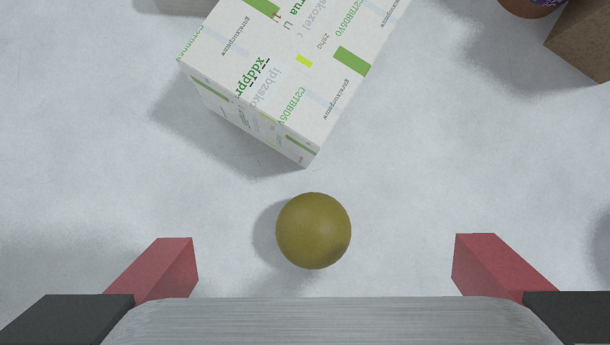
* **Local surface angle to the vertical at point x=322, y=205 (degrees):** 50
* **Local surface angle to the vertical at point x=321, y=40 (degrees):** 90
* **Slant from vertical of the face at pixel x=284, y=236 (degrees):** 37
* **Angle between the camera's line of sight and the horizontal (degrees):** 81
